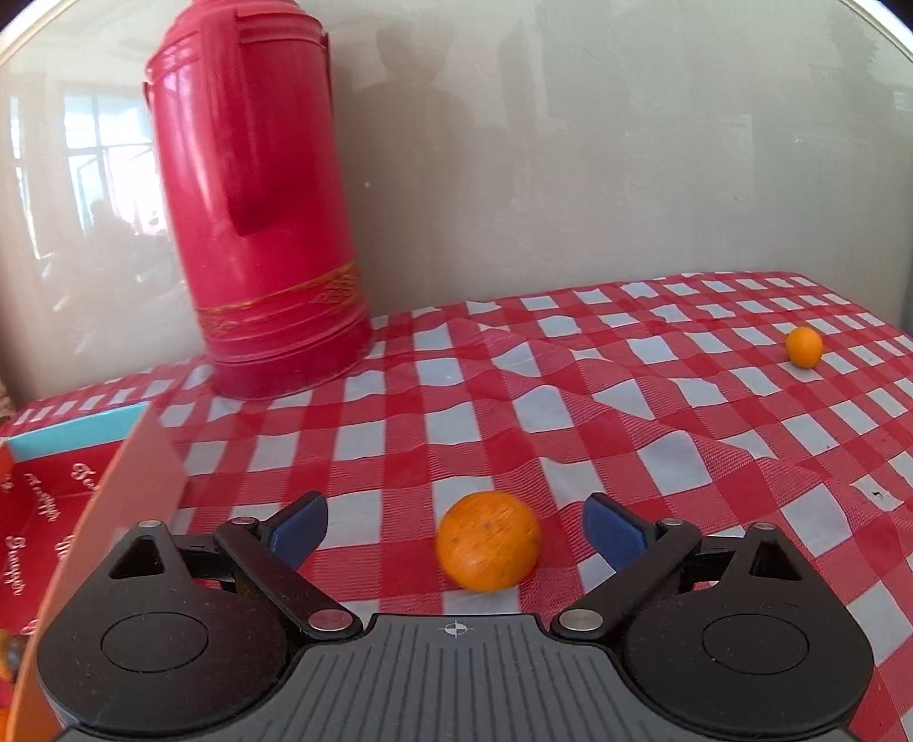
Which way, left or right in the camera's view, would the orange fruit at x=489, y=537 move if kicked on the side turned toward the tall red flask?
Right.
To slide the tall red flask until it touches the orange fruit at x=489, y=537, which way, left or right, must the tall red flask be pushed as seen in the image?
Right.
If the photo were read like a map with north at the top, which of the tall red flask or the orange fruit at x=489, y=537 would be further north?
The tall red flask.
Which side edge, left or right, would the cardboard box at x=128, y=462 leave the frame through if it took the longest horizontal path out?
Right.
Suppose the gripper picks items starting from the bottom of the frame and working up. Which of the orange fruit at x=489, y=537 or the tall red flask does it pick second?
The tall red flask.
